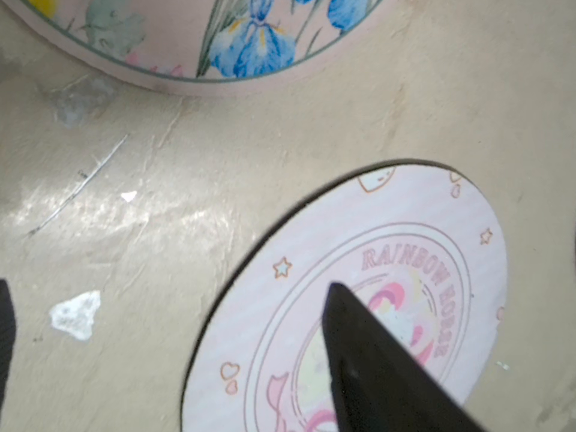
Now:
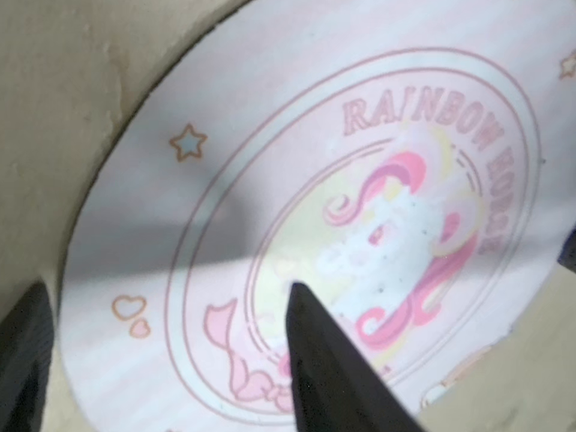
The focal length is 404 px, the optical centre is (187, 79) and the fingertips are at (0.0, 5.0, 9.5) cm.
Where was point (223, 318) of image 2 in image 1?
[278, 386]
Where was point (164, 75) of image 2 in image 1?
[278, 228]
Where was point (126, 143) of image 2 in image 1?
[252, 265]
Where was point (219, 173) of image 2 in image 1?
[293, 287]
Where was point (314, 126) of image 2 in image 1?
[347, 263]
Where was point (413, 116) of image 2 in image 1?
[399, 261]
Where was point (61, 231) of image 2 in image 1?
[196, 317]
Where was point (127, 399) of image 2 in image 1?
out of view
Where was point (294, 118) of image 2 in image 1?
[337, 257]
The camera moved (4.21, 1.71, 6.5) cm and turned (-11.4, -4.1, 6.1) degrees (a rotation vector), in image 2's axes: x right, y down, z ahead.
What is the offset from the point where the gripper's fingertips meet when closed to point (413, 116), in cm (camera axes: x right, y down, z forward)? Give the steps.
Same point in image 1: (399, 261)
Lens distortion: small, but non-square pixels can throw off triangulation
Depth ≈ 9.9 cm
Right of the camera = (x - centre x) · depth / focal length = (413 - 187) · 9.9 / 404 = 5.5 cm
Down from the camera = (y - centre y) · depth / focal length = (116 - 79) · 9.9 / 404 = 0.9 cm
Offset = (right, down, depth) - fingertips = (5.5, 0.9, 9.9) - (0.0, 5.0, 9.5) = (5.5, -4.1, 0.4) cm
Between the fingers? no
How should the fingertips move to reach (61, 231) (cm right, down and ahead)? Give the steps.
Same point in image 1: (196, 317)
Lens distortion: small
Corrected for the turn = (196, 317) rotated by (11.4, 4.1, -6.1) degrees = (242, 217)
Disparity in x = 242 - 61 = 181 px
Pixels from centre = 242 - 187 = 55 px
Depth = (focal length · move right - pixels from centre · move ahead) / disparity = (404 · 4.21 - 55 · 6.5) / 181 = (1700.84 - 357.5) / 181 = 1343.34 / 181 = 7.4 cm
Right of the camera ≈ -2.3 cm
Down from the camera ≈ 2.6 cm
Offset = (right, down, depth) - fingertips = (-2.3, 2.6, 7.4) - (0.0, 5.0, 9.5) = (-2.3, -2.4, -2.1) cm
Between the fingers? no
